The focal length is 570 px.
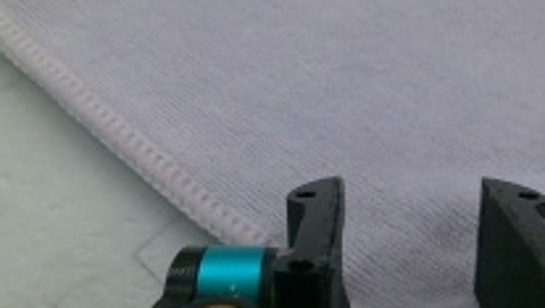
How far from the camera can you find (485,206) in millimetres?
89

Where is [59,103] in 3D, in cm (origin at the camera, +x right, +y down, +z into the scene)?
(-4.7, -1.1, 13.9)

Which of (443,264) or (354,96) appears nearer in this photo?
(443,264)

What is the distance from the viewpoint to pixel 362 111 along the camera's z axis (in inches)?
4.99

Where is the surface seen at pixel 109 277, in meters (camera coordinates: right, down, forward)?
(-0.032, 0.025, 0.120)

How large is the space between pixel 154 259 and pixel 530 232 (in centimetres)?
7.7

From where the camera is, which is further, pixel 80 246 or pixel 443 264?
pixel 80 246

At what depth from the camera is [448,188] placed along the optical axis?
10.9 cm

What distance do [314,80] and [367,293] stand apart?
5.7cm

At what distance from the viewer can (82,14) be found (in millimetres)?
152

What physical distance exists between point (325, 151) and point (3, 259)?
69 millimetres

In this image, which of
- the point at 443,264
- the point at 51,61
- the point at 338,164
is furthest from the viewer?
the point at 51,61

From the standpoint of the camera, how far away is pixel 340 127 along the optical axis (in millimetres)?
124

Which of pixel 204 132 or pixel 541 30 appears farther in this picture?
pixel 541 30

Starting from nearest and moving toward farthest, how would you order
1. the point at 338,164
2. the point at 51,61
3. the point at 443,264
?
1. the point at 443,264
2. the point at 338,164
3. the point at 51,61

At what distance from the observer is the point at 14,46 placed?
0.476ft

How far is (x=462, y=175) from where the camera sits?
0.111 m

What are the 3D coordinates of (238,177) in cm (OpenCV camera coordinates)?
(-0.6, 0.5, 11.4)

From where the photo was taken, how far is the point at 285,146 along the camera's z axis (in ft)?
0.395

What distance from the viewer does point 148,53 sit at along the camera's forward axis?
141 mm

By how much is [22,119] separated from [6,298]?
0.045 meters

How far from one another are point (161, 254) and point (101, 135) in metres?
0.029

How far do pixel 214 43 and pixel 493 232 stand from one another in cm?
8.5
